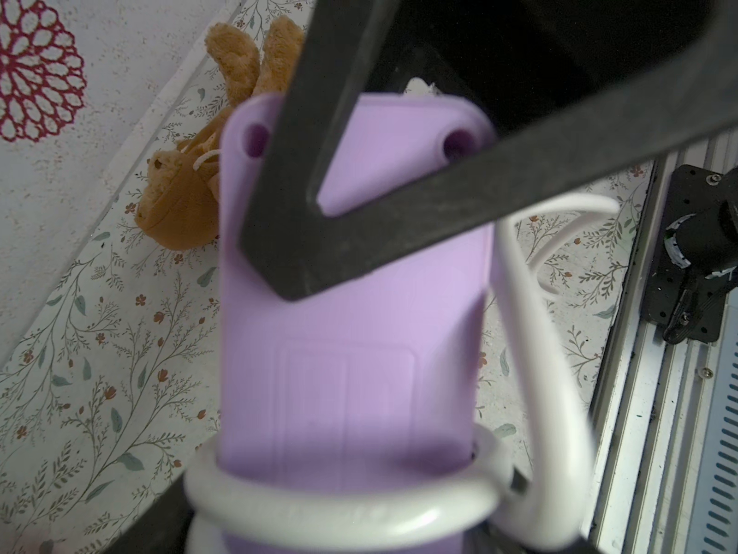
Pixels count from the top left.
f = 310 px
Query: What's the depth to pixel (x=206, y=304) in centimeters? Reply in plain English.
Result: 41.0 centimeters or so.
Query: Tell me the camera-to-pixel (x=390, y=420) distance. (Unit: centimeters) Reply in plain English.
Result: Somewhere near 6.2 centimeters.
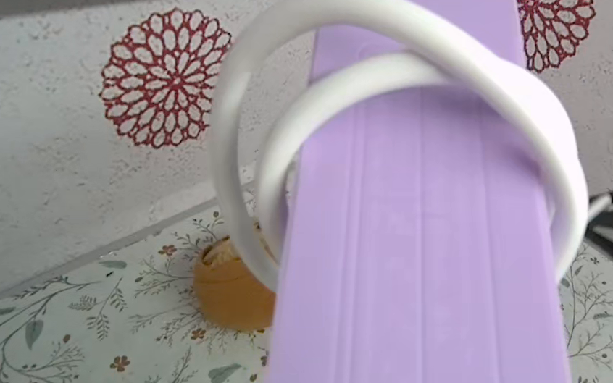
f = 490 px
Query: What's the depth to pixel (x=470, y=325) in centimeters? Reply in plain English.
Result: 8.1 centimeters or so.
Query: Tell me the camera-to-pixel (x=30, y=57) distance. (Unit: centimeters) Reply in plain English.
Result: Somewhere near 50.7 centimeters.
